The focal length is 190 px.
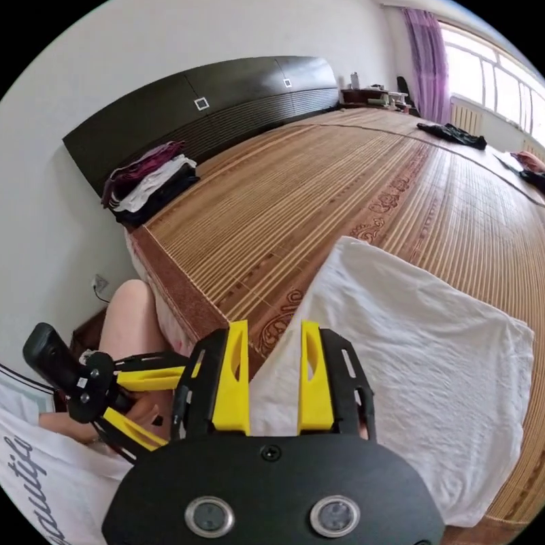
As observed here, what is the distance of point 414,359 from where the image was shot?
0.636ft

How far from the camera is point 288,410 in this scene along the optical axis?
202 millimetres

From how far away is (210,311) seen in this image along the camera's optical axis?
1.123 feet

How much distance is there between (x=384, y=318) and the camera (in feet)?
0.787

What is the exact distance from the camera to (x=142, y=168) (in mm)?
630

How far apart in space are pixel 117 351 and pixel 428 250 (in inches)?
27.90

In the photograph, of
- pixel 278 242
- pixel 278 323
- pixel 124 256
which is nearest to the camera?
pixel 278 323

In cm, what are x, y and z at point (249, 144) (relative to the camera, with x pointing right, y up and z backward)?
(-14.1, 80.9, -107.3)

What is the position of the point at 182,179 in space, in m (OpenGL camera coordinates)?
(-0.403, 0.431, -0.772)

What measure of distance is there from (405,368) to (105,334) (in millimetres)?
611

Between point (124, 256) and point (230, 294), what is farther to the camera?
point (124, 256)

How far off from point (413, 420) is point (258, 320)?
27.1 cm

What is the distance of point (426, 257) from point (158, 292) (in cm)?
60.8

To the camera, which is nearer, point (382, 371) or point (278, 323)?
point (382, 371)

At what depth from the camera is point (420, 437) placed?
0.428ft

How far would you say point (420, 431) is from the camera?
5.32 inches

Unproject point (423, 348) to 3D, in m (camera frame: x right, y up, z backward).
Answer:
(0.206, -0.095, -0.197)

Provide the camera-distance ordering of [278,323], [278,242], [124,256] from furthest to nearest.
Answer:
[124,256], [278,242], [278,323]

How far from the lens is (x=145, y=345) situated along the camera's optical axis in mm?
376

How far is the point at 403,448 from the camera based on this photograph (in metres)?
0.130

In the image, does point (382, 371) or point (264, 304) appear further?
point (264, 304)

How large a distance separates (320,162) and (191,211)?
48.9 cm

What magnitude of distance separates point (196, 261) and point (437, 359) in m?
0.499
